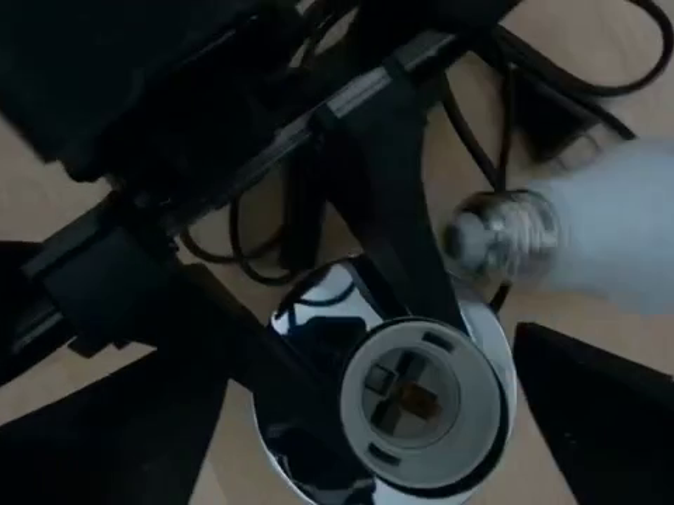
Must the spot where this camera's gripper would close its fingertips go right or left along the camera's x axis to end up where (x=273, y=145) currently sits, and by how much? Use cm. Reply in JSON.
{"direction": "left", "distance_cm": 2.4}

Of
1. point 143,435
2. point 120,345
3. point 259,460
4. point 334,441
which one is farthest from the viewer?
point 259,460

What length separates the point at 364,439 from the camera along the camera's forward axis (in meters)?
0.10

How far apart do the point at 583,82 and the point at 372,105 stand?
0.14 m

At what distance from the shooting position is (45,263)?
0.306 ft

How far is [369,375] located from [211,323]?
0.04 meters

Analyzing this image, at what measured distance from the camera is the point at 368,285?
0.14m

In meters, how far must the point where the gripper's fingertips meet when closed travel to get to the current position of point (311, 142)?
0.05

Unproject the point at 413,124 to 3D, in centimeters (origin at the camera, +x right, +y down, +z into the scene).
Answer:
(1.8, -3.0, 10.7)

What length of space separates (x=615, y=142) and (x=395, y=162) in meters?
0.14

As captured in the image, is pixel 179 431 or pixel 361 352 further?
pixel 361 352

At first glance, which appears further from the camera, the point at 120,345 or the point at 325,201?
the point at 325,201

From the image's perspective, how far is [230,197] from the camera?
11.7 cm

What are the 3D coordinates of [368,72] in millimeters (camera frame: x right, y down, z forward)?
(8, -44, 112)

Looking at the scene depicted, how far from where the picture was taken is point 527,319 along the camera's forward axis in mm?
189

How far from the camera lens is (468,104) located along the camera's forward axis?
19.6cm

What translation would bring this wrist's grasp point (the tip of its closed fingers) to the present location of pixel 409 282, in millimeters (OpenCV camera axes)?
(10, -11, 9)

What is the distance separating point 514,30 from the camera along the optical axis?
0.20 metres

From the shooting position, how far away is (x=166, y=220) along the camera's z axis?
0.356ft

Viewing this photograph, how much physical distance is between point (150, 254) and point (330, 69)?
0.212 ft

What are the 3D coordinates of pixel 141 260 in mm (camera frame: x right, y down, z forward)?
(-41, 2, 95)

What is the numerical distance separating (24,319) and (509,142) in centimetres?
18.0

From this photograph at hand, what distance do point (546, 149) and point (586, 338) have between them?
80 millimetres

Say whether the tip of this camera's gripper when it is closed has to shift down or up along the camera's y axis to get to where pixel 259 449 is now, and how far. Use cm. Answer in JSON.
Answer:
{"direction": "down", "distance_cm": 6.2}

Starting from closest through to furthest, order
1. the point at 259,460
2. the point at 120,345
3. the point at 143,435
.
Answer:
the point at 143,435
the point at 120,345
the point at 259,460

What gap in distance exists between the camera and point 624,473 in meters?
0.07

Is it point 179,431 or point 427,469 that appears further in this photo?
point 427,469
